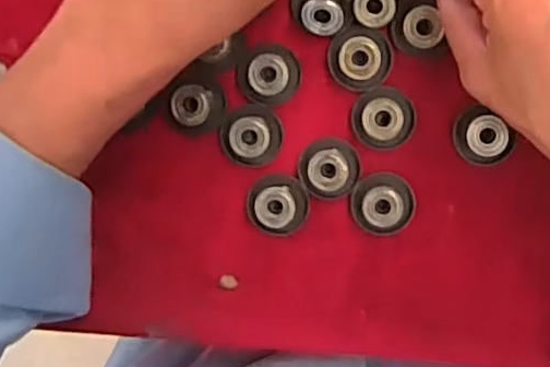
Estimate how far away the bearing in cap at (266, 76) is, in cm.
35.0
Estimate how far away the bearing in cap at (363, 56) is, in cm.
34.6
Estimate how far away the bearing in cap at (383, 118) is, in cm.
34.8
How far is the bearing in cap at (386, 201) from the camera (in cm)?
35.2
